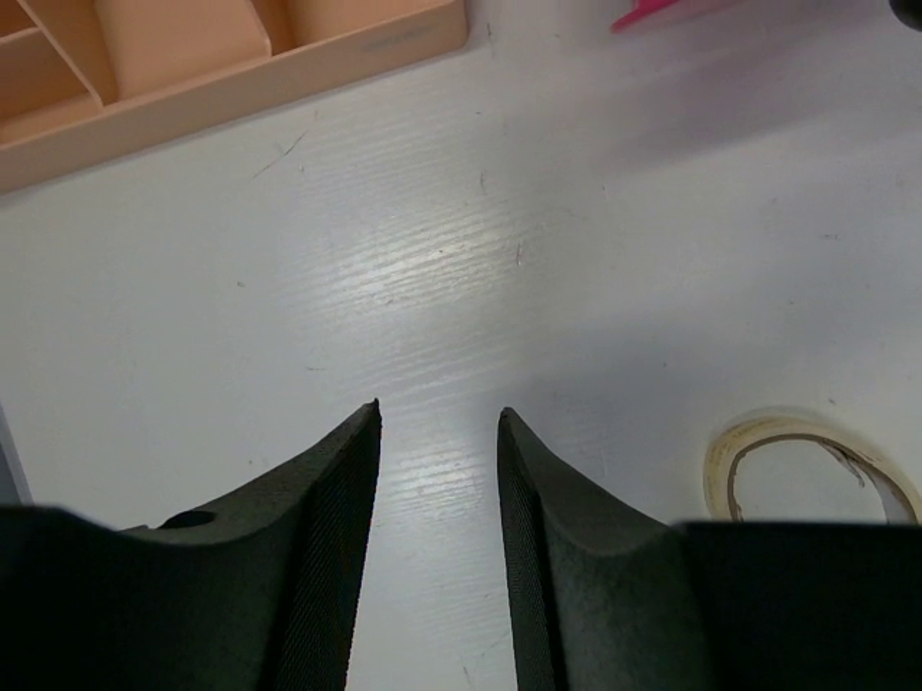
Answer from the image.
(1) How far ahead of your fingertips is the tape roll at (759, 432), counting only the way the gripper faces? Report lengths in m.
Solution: 0.059
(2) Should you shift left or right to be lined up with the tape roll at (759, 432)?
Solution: right
